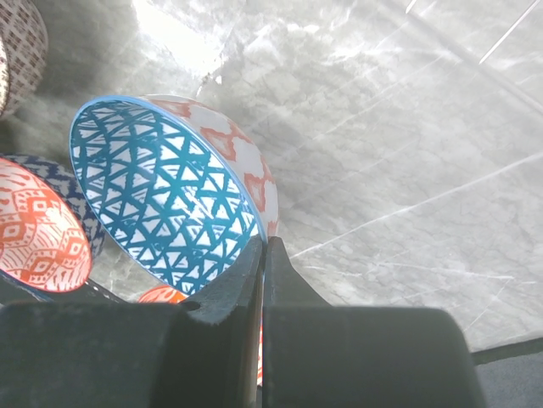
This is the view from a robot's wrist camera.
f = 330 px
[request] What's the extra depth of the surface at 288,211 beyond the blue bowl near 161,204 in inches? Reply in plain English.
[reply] The range offset of the surface at 288,211 beyond the blue bowl near 161,204 is 1.9 inches.
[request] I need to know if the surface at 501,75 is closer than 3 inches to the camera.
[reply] no
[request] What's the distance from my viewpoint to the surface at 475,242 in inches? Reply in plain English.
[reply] The surface at 475,242 is at a depth of 9.1 inches.
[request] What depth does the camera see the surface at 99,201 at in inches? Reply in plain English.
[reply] The scene depth at the surface at 99,201 is 7.3 inches.
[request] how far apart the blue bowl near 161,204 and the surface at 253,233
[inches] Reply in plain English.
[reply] The vector from the blue bowl near 161,204 to the surface at 253,233 has a length of 2.3 inches.
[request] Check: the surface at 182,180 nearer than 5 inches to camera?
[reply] no
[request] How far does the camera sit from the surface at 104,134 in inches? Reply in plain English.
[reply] The surface at 104,134 sits 6.7 inches from the camera.
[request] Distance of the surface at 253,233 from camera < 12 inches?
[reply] yes
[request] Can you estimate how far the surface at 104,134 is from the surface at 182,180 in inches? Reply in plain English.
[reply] The segment joining the surface at 182,180 and the surface at 104,134 has a length of 1.9 inches.
